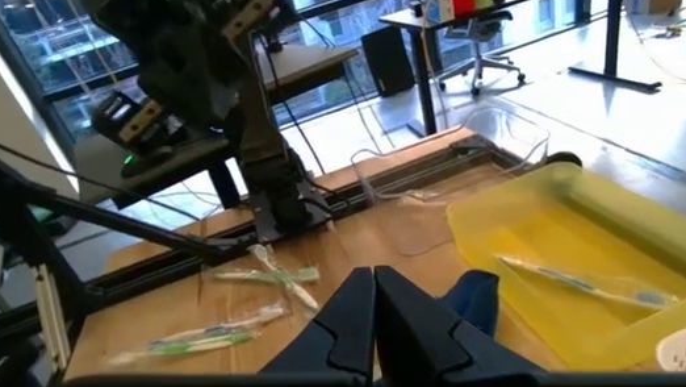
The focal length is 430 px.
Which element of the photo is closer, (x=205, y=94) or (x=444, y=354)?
(x=444, y=354)

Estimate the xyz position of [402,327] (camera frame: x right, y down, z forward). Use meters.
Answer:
(0.010, 0.023, 0.073)

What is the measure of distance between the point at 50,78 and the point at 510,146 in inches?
140.05

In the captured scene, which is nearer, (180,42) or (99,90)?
(180,42)

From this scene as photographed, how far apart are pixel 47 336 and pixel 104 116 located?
419 mm

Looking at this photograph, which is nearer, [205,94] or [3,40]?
[205,94]

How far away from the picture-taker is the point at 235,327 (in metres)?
0.55

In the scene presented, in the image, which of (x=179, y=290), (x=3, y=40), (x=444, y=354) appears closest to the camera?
(x=444, y=354)

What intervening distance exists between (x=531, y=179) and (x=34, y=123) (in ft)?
11.47

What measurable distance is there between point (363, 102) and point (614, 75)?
190.6 cm

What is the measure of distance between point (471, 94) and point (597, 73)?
88.6 centimetres

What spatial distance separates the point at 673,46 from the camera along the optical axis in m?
3.17

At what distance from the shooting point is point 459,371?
2.22 inches

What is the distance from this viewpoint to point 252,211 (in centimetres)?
76.0

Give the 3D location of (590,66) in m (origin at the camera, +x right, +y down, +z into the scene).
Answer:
(1.859, -0.952, 3.229)

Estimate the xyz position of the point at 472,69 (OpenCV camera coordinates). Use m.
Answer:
(1.114, -1.069, 3.713)

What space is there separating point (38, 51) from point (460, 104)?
3.15m

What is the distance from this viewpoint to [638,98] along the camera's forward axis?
8.799 ft

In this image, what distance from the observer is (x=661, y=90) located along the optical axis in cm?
270.1

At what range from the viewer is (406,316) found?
7.5 cm

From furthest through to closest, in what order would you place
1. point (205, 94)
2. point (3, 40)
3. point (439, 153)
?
1. point (3, 40)
2. point (439, 153)
3. point (205, 94)

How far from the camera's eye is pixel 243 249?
2.270 feet

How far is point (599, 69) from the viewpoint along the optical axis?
3.15m
